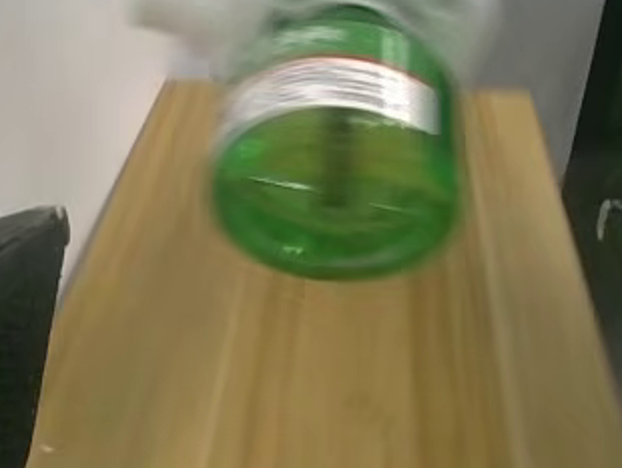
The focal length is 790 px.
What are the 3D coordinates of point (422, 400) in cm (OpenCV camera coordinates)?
(5.3, 8.0, 39.5)

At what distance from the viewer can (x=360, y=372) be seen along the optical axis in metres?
0.411

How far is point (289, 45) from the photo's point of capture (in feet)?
0.504

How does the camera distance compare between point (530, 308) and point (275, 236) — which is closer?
point (275, 236)

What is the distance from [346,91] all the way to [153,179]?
42.7 centimetres

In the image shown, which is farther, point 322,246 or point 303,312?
point 303,312

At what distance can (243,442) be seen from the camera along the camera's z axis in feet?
1.259

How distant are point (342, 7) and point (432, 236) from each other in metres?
0.050

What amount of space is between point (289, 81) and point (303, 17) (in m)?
0.024

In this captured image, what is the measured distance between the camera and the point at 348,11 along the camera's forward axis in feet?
0.532

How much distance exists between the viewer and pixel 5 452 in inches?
3.15

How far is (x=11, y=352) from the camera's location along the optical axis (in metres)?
0.081

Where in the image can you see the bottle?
(338, 147)

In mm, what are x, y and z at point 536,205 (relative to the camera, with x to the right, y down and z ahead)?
(140, -18, 504)

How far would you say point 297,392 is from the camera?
40.5 cm

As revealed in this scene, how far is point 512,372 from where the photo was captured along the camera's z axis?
1.325 feet

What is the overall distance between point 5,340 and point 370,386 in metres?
0.336
